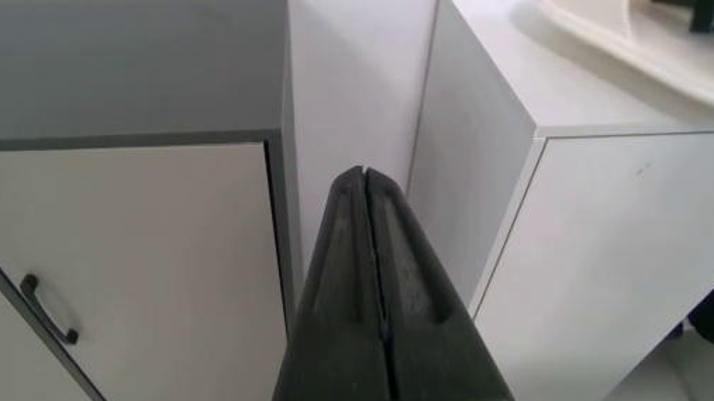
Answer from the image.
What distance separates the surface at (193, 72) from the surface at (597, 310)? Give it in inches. 18.2 in.
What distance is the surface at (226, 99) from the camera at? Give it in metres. 0.323 m.
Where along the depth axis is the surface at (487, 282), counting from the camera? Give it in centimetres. 44.2 cm.
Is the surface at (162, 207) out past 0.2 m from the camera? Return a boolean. True
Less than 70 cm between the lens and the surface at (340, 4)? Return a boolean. True
